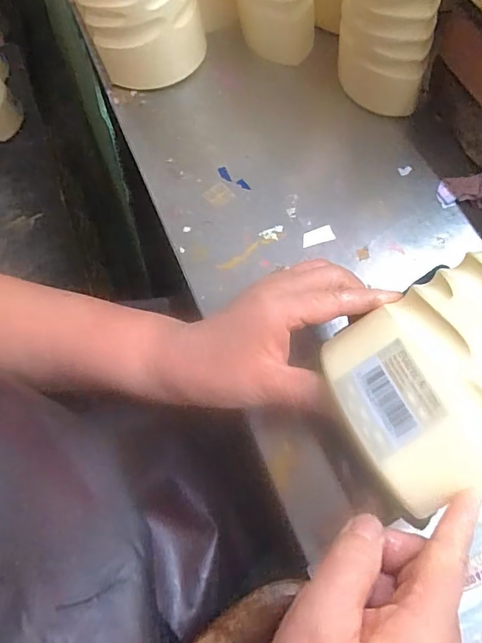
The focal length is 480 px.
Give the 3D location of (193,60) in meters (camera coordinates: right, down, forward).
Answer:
(-0.047, -0.279, 0.492)

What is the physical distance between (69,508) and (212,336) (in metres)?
0.11

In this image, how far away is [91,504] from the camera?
24.3 centimetres

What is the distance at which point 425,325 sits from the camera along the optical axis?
0.25 meters

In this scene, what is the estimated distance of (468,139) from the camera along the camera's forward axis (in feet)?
1.33

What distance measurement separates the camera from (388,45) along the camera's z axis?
14.96 inches

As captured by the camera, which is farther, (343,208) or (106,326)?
(343,208)

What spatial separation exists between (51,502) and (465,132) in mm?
425

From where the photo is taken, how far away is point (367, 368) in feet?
0.83

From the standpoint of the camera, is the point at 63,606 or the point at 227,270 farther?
the point at 227,270

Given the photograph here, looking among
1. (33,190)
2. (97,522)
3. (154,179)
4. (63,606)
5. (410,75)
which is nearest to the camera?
(63,606)

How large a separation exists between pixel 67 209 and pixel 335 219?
528 mm

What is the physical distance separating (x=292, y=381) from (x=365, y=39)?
1.048ft

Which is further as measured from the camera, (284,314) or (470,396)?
(284,314)

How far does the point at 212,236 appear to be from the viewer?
1.428 feet

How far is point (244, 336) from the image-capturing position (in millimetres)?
286

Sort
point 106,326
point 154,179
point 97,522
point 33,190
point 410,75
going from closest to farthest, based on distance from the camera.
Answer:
point 97,522, point 106,326, point 410,75, point 154,179, point 33,190

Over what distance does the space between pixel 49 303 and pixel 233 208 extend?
178 millimetres

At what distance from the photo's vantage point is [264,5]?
446 millimetres

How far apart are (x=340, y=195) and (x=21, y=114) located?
0.65m

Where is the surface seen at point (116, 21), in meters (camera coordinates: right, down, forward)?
(-0.111, -0.278, 0.434)

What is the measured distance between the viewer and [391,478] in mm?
245

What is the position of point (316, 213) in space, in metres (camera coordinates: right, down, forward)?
(0.071, -0.101, 0.423)
